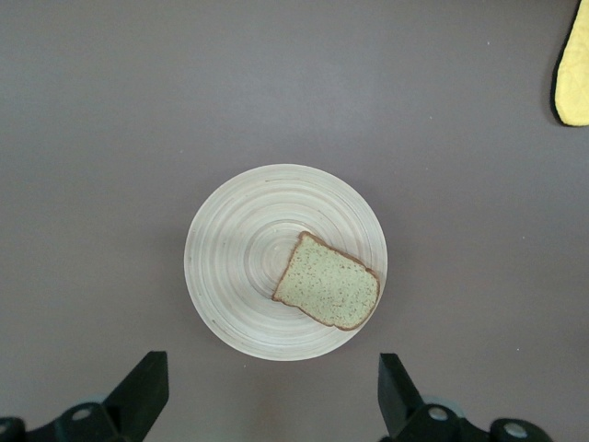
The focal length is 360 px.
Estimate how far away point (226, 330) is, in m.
0.547
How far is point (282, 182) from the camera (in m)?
0.512
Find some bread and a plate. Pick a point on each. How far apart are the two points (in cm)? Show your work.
Bread: pixel (326, 283), depth ~ 52.8 cm
Plate: pixel (246, 227), depth ~ 53.6 cm
Offset across the image ~ 14.5 cm
Depth offset = 53.6 - 52.8 = 0.8 cm
Straight-line distance = sqrt(offset across the image**2 + depth offset**2) = sqrt(14.5**2 + 0.8**2) = 14.5 cm
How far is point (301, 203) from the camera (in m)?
0.527
